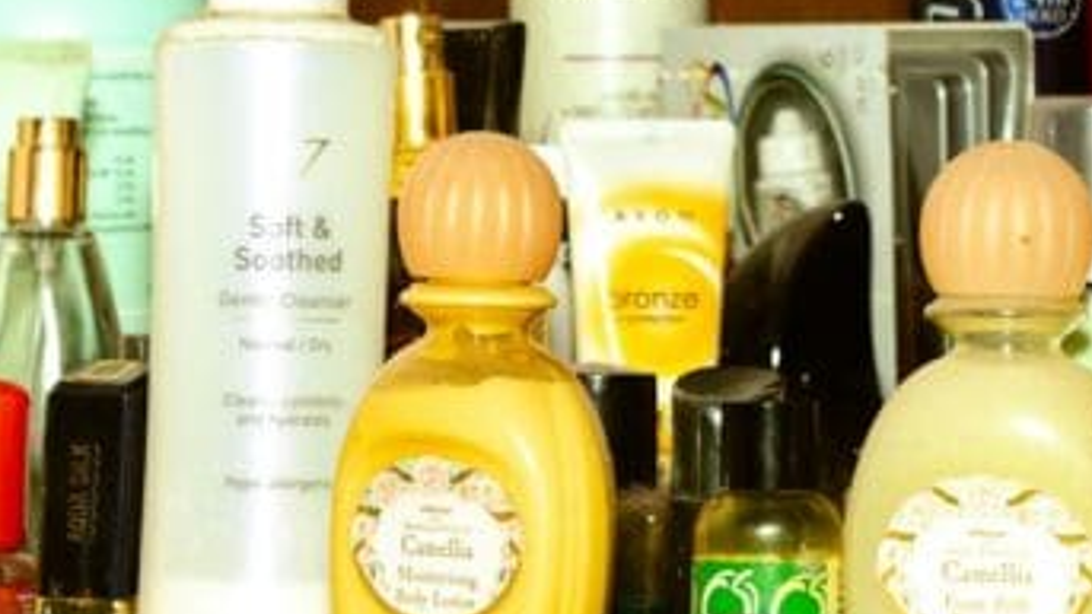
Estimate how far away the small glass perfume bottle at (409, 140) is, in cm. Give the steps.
Edge pixels: (416, 13), (420, 332)
True span ≈ 7.4 cm
Span in the image = √((420 − 416)² + (332 − 13)²) = 319 px
Focal length ≈ 7390 px
Distance from the camera = focal length × true span ÷ span in the image = 7390 × 7.4 ÷ 319 = 171.4 cm
